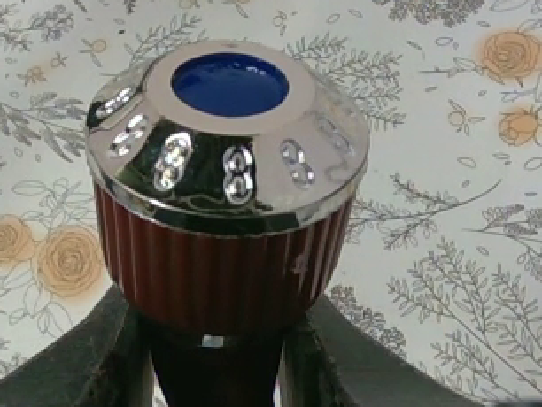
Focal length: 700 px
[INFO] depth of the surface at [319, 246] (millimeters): 93
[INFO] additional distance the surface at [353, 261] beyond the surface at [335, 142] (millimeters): 250
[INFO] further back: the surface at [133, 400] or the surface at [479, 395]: surface at [479, 395]
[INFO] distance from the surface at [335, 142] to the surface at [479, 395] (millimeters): 258
